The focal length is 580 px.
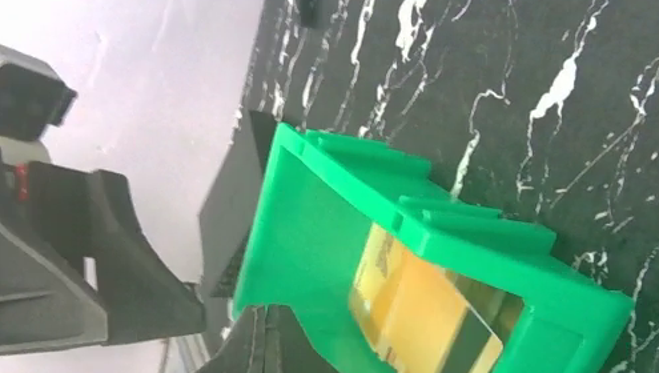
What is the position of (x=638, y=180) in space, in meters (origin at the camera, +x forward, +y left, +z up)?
(0.209, -0.106, 0.001)

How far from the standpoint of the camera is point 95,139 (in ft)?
1.966

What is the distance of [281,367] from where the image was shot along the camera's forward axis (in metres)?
0.095

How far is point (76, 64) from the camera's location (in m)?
0.567

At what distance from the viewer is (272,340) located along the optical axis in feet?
0.362

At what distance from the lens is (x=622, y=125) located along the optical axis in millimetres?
218

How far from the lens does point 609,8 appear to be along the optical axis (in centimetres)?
22.9

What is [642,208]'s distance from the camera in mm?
206

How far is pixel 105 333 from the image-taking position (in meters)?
0.216

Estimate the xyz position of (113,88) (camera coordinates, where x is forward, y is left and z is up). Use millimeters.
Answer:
(592, 224, 101)

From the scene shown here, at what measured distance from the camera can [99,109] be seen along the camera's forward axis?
1.944ft
